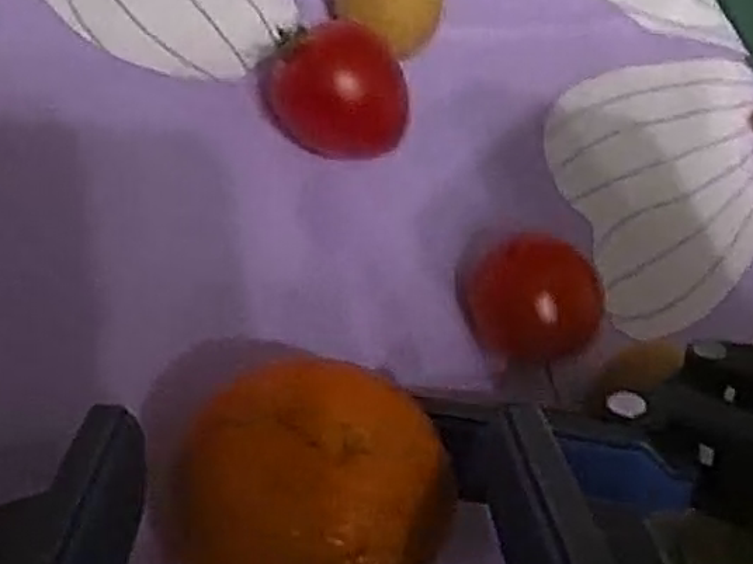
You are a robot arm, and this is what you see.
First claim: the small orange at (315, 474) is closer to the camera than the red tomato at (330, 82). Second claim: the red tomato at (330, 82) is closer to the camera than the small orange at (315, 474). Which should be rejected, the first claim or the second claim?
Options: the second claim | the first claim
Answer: the second claim
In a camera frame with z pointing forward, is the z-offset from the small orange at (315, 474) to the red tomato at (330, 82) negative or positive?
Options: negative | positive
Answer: positive
